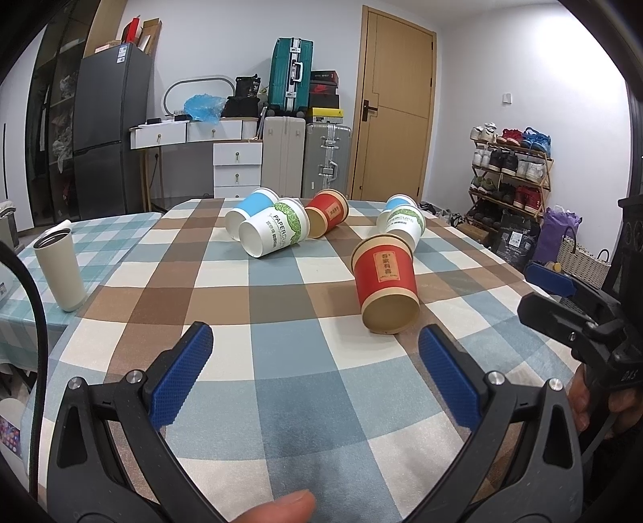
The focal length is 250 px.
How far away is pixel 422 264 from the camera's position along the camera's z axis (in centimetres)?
40.4

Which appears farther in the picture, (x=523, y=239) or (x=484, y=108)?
(x=484, y=108)

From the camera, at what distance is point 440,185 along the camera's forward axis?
2.65 m

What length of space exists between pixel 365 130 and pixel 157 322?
2.70 meters

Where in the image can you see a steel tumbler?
(60, 273)

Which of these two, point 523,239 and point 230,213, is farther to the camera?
point 523,239

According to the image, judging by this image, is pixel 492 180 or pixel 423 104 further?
pixel 423 104

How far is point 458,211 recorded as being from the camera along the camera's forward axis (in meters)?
2.38

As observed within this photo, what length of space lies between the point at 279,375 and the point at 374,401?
8.2cm

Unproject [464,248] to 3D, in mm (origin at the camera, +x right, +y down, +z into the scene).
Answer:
(345, -22, 504)

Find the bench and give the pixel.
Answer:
(281,362)

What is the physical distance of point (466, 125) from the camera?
7.027 feet

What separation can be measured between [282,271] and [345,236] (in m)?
0.18

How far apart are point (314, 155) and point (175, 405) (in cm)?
188.5

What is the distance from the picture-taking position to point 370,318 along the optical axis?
9.31 inches

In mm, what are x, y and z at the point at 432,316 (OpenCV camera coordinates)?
(146, 73, 280)

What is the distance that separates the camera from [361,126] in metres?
2.36

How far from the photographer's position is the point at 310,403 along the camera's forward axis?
0.552ft

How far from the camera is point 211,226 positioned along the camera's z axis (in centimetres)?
47.6
